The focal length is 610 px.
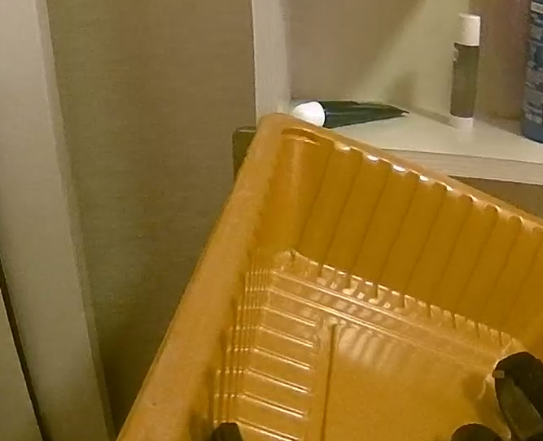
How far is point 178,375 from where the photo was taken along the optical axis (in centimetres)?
12.8

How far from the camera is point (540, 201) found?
0.417m

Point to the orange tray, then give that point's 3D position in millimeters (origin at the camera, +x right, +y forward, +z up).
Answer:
(367,231), at (51, 318, -5)

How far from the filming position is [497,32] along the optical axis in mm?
363

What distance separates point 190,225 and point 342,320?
0.218 m

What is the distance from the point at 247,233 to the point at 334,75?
0.240m

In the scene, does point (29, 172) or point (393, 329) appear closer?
point (393, 329)

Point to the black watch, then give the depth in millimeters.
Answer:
[542, 418], 223 millimeters

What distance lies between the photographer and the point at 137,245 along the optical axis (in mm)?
486

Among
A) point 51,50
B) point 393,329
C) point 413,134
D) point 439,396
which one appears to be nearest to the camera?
point 439,396

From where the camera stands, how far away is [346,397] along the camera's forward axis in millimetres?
239

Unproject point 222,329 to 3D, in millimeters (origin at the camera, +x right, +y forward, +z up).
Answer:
(-12, 151, -27)

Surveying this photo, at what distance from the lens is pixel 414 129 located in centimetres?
35.8

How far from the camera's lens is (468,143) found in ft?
1.108

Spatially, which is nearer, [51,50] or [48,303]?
[51,50]

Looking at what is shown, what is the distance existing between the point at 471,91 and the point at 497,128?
30 millimetres

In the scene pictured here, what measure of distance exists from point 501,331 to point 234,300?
0.218 metres

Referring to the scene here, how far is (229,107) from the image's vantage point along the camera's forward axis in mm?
432

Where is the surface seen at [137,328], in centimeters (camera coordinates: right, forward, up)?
(-11.9, 52.2, -9.5)
